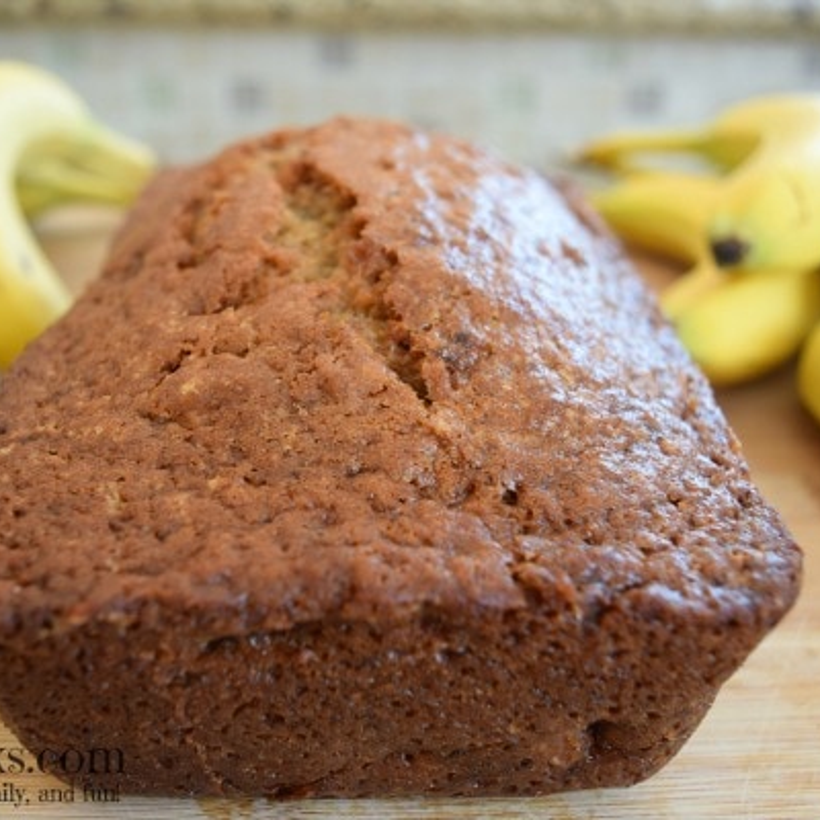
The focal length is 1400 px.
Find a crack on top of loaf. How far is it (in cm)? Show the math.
Pixel: (347, 265)
Edges: (285, 160), (429, 402)
Size in pixels = √((429 − 285)² + (402 − 160)²) = 282 px
Physical size ≈ 5.4 cm
Distance = focal length × physical size ÷ size in pixels = 1400 × 5.4 ÷ 282 = 26.8 cm
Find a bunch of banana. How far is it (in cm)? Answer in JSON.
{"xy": [784, 238], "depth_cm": 33.0}
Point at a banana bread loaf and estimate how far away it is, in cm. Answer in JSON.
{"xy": [355, 495], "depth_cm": 22.7}
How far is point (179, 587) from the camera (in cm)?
21.4
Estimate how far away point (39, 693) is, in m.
0.223
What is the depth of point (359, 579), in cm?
21.5
